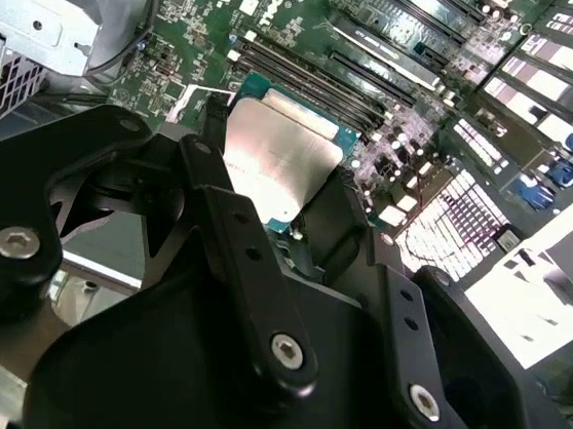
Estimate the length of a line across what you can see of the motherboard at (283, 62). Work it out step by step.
Actual size ≈ 31.7 cm
Opposite edges: (131, 62), (499, 62)
Size in the image = 499 − 131 = 368 px
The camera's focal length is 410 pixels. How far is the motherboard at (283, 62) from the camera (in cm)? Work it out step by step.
Depth = focal length × actual size / size in the image = 410 × 31.7 / 368 = 35.3 cm
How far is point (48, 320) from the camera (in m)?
0.063
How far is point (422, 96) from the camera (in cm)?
36.5
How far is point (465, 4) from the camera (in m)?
0.318
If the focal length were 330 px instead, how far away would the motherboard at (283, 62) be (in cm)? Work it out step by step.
Depth = focal length × actual size / size in the image = 330 × 31.7 / 368 = 28.4 cm
